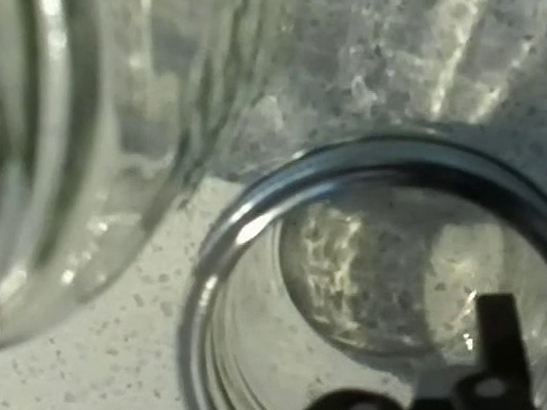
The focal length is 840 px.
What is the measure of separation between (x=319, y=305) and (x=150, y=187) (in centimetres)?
5.5

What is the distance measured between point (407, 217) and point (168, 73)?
71 millimetres

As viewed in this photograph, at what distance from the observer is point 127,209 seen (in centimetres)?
23.8

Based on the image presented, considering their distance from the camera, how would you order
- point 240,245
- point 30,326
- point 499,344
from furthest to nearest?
point 30,326 → point 240,245 → point 499,344

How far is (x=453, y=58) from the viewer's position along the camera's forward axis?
21.8 centimetres

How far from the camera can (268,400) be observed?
0.246 meters

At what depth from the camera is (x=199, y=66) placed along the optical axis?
8.85 inches

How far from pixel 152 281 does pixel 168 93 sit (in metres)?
0.054

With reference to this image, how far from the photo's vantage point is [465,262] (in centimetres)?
22.8

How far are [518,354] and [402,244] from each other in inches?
3.80

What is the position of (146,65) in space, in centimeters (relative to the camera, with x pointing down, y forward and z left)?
(-3.5, 22.6, 3.1)

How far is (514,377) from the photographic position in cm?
12.7

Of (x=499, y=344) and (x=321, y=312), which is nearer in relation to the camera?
(x=499, y=344)

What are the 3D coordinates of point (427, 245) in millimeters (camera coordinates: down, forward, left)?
(11, 229, -42)

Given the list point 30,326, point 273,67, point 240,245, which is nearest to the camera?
point 240,245

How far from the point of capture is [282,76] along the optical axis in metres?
0.225

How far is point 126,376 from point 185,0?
108 mm

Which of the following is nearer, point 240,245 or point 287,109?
point 240,245

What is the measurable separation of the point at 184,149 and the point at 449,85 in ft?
0.235

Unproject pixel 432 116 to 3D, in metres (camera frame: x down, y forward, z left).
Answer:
(-0.023, 0.222, -0.042)

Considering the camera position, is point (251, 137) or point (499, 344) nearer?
point (499, 344)

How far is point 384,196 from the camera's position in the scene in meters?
0.227

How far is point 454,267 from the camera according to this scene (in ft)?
0.752
